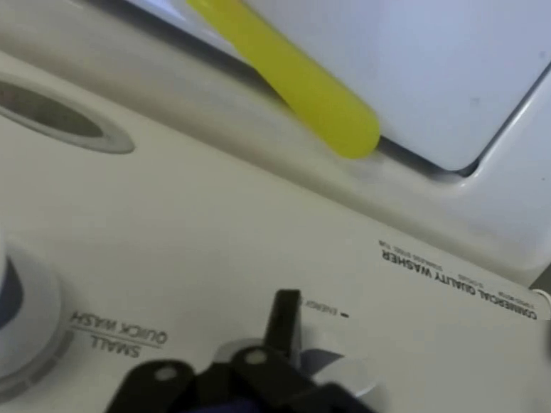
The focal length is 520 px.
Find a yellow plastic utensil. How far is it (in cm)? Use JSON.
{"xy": [336, 114], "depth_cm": 21.9}
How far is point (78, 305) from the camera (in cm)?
13.9
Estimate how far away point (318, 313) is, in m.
0.184
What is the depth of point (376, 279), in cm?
20.8
